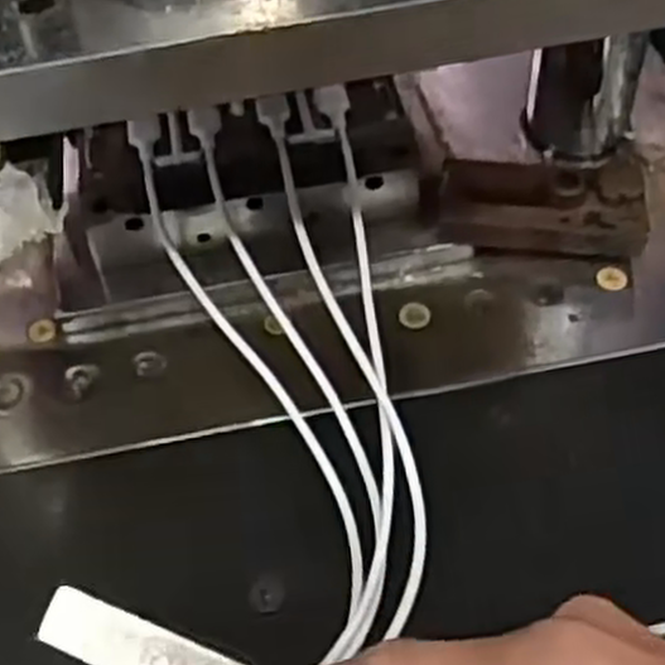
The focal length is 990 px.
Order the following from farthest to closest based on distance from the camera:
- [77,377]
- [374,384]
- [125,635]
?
[77,377] → [374,384] → [125,635]

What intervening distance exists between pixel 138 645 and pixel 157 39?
0.159 metres

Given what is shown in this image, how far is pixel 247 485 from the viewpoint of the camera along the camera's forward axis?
0.374 meters

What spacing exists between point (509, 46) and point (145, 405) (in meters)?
0.222

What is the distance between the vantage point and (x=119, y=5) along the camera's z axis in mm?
271

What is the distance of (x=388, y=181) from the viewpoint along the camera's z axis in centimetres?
43.4

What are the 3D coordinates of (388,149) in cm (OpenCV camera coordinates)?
(2.5, -8.1, 43.6)

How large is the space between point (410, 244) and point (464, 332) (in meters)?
0.049

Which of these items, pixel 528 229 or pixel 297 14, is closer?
pixel 297 14

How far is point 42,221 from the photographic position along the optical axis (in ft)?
0.913

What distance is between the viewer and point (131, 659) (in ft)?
0.834

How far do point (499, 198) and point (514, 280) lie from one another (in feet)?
0.123

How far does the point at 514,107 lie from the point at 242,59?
27.4 centimetres

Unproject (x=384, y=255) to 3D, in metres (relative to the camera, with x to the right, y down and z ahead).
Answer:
(0.024, -0.035, 0.453)

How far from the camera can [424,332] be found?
0.437 m

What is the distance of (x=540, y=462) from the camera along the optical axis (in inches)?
15.16

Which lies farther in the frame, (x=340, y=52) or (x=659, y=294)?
(x=659, y=294)

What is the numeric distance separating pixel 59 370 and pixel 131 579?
109 millimetres

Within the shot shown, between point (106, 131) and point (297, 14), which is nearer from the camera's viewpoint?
point (297, 14)

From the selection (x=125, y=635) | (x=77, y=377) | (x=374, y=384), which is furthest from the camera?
(x=77, y=377)

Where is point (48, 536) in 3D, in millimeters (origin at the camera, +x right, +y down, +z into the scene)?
(-105, 76, 368)

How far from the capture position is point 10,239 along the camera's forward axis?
0.901ft

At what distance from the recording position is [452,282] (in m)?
0.448
